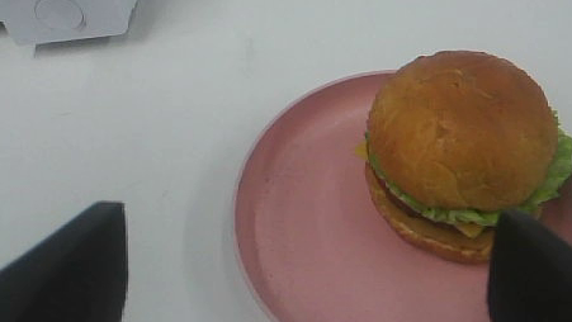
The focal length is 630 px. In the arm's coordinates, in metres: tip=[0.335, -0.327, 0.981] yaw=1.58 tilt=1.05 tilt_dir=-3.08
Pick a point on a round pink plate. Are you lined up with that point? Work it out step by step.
Round pink plate: pixel (291, 186)
Going straight down, the gripper lands: below the image
Offset right in the image ≈ -0.029 m
Offset up in the image ≈ 0.155 m
Image right, in the arm's axes = (cos(yaw), sin(yaw)) = (cos(1.58), sin(1.58)) = (-0.009, 1.000)
Image up, in the arm's axes = (-sin(yaw), cos(yaw)) = (-1.000, -0.009)
Move = offset right · image right + offset up · image up = -0.029 · (-0.009, 1.000) + 0.155 · (-1.000, -0.009) = (-0.155, -0.030) m
Goal = tip + move = (0.335, -0.327) + (-0.155, -0.030) = (0.180, -0.357) m
Distance to move = √((-0.155)² + (-0.030)²) = 0.158 m
Lined up (within 0.02 m)? 0.158 ≥ 0.02, so no
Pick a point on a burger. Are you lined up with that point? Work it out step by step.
Burger: pixel (461, 135)
Going straight down, the gripper lands: below the image
Offset right in the image ≈ 0.065 m
Offset up in the image ≈ 0.127 m
Image right, in the arm's axes = (cos(yaw), sin(yaw)) = (cos(1.58), sin(1.58)) = (-0.009, 1.000)
Image up, in the arm's axes = (-sin(yaw), cos(yaw)) = (-1.000, -0.009)
Move = offset right · image right + offset up · image up = 0.065 · (-0.009, 1.000) + 0.127 · (-1.000, -0.009) = (-0.128, 0.064) m
Goal = tip + move = (0.335, -0.327) + (-0.128, 0.064) = (0.207, -0.263) m
Distance to move = √((-0.128)² + 0.064²) = 0.143 m
Lined up (within 0.02 m)? 0.143 ≥ 0.02, so no
